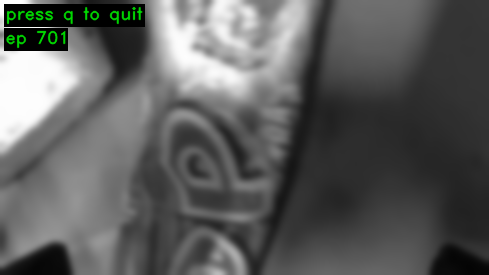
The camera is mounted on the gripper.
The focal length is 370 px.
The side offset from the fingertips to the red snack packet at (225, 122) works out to 0.5 cm left.
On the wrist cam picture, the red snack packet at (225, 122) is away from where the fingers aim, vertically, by 3.5 cm up.
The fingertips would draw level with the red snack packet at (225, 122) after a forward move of 1.2 cm.
